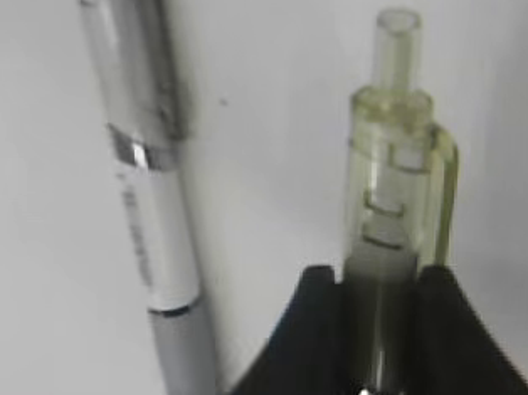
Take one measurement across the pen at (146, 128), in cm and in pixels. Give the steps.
True size: about 1.4 cm
Opposite edges: (110, 136), (181, 122)
Apparent size = sqrt((181 - 110)^2 + (136 - 122)^2) = 72 px
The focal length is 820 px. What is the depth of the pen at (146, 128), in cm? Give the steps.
Distance from the camera = focal length * true size / apparent size = 820 * 1.4 / 72 = 15.9 cm
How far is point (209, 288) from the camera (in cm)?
18.4
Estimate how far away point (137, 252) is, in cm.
17.4
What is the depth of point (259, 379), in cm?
8.7
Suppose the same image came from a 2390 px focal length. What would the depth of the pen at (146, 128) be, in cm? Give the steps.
Distance from the camera = focal length * true size / apparent size = 2390 * 1.4 / 72 = 46.5 cm
